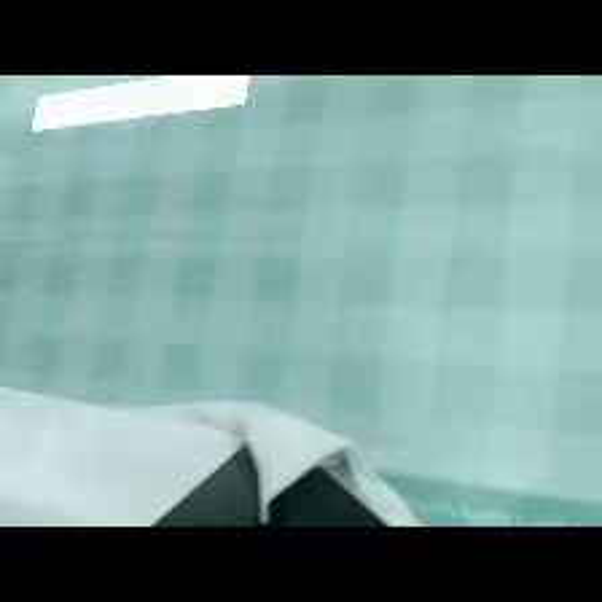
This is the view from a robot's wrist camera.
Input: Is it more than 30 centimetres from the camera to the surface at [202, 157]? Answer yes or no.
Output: Yes
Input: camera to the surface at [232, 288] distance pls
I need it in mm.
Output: I'd say 506 millimetres.
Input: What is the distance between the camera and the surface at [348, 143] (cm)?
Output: Somewhere near 48.4 centimetres.
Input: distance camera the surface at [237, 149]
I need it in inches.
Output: I'd estimate 20.9 inches.
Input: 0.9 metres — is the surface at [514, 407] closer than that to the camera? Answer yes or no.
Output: Yes
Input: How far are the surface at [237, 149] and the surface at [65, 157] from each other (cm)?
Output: 18.8 centimetres or so.
